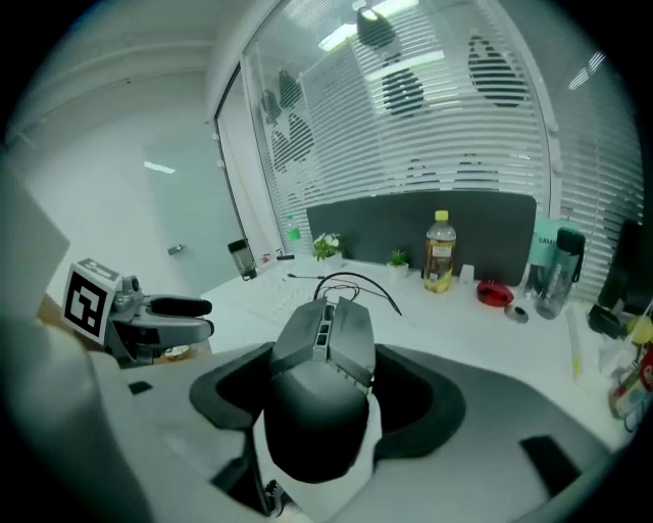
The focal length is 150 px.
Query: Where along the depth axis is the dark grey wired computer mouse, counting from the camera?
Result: around 3.0 inches
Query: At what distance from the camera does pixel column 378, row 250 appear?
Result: around 20.9 inches
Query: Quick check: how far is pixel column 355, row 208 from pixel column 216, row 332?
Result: around 23.6 inches
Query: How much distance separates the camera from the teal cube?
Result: The camera can't see the teal cube from here.
